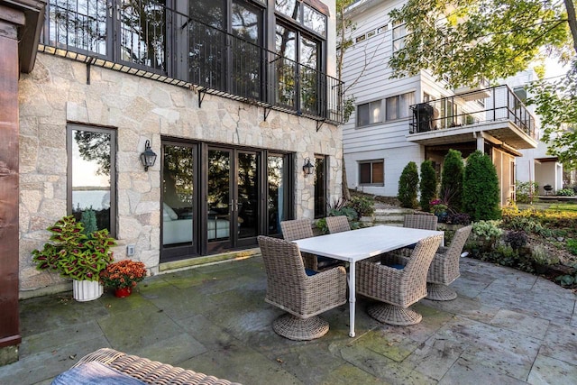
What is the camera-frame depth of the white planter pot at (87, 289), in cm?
343.4
